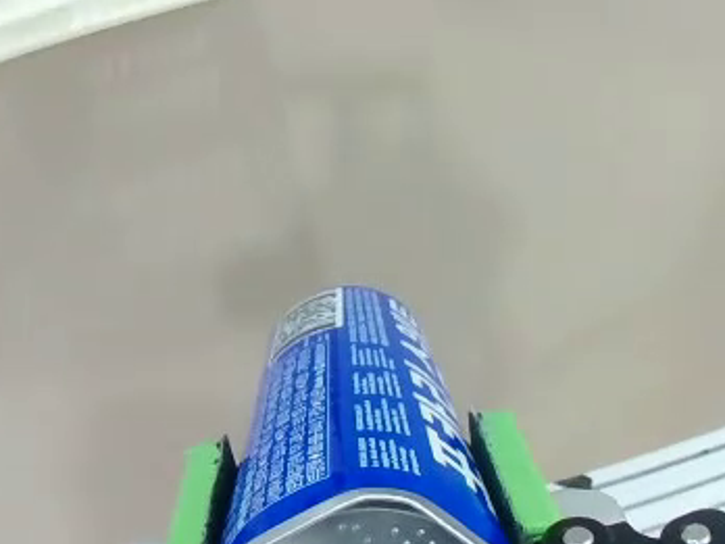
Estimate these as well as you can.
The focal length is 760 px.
Prompt: Where in the image can you see a blue can? Don't guess: give "absent" if it isn't shown.
Response: (365,440)

